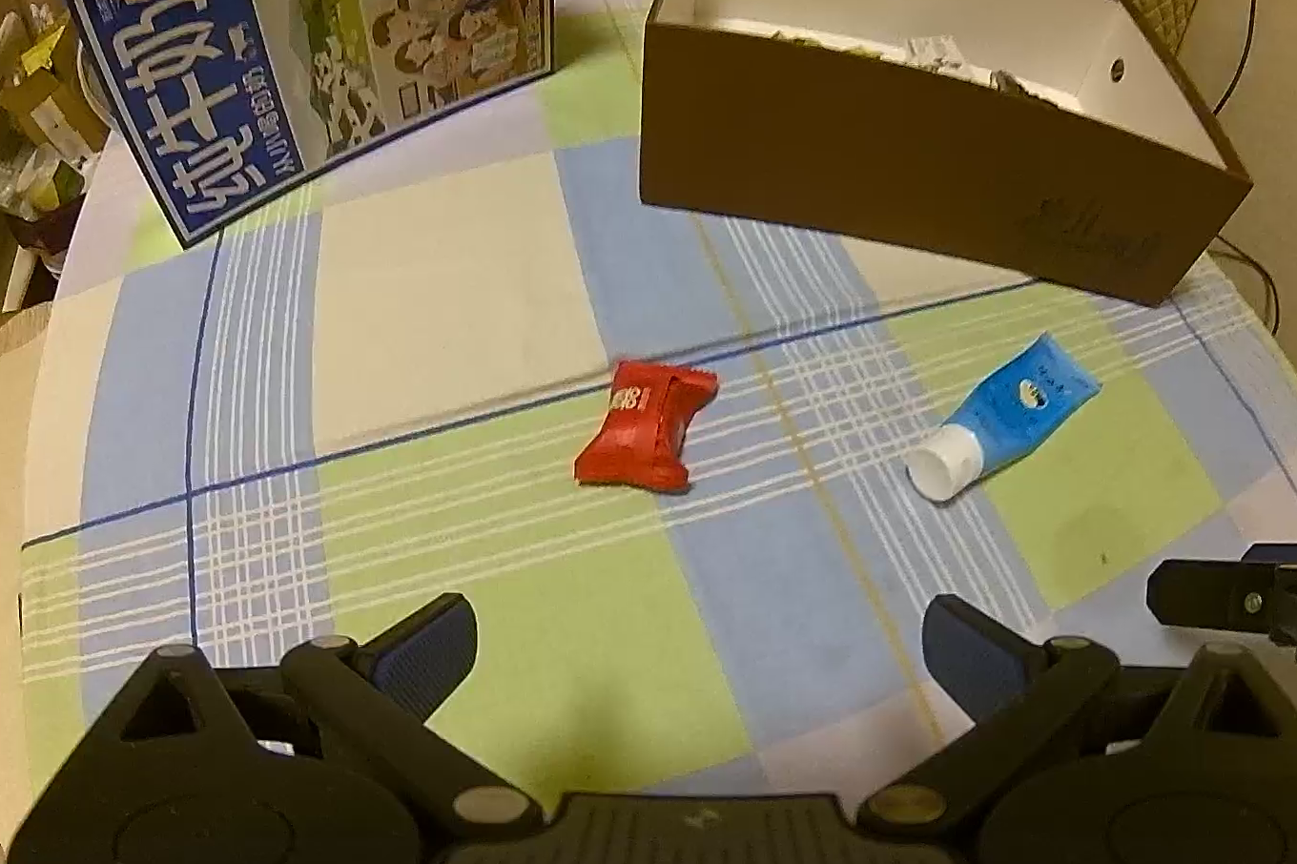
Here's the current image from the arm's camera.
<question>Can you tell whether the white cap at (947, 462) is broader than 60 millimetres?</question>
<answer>No.</answer>
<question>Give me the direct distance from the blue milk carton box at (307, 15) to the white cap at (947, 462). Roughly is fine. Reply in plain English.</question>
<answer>Just about 399 millimetres.</answer>
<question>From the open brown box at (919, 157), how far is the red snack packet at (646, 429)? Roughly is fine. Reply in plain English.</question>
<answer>Straight line: 197 millimetres.</answer>
